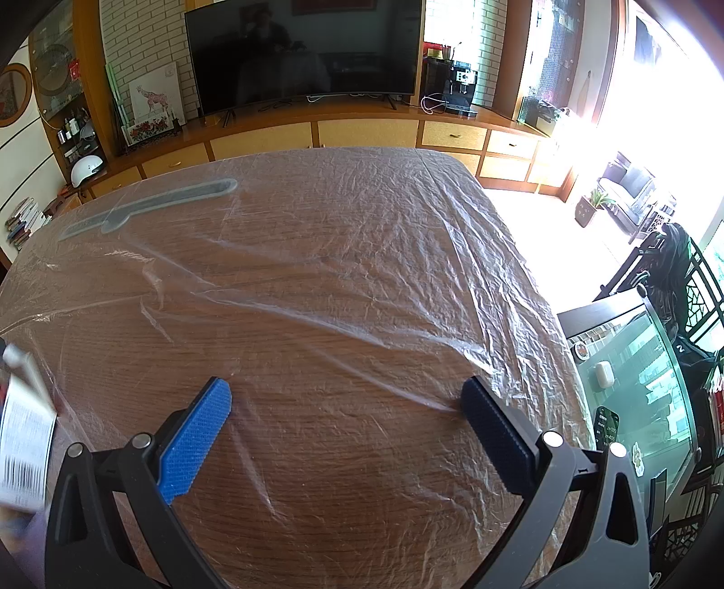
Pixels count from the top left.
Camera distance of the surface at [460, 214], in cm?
19.3 cm
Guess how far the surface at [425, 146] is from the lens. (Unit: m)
1.384 m
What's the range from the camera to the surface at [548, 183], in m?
1.644 m
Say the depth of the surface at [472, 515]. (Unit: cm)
8.3 cm
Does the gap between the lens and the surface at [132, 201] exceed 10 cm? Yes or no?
yes
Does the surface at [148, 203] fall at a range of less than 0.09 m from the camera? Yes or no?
no
